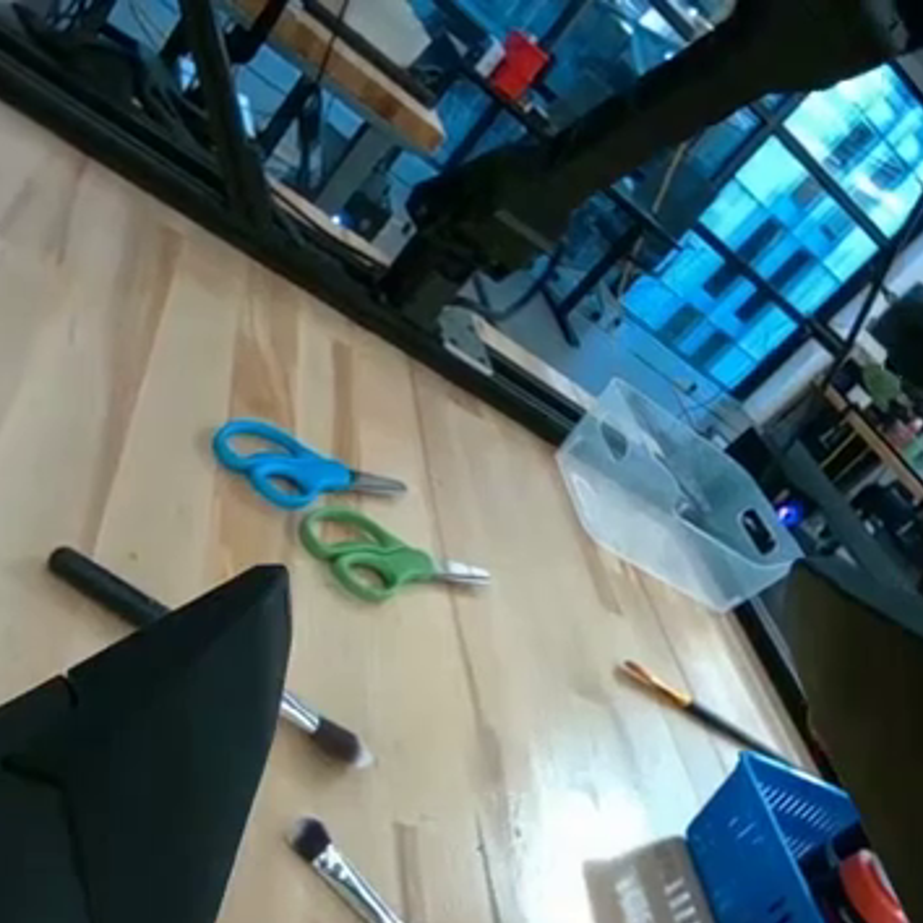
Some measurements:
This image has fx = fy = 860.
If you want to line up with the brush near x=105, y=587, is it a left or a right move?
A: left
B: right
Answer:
A
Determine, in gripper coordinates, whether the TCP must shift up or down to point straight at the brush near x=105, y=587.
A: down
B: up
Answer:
A
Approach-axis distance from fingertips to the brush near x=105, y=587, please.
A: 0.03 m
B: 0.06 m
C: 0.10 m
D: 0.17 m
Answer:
D
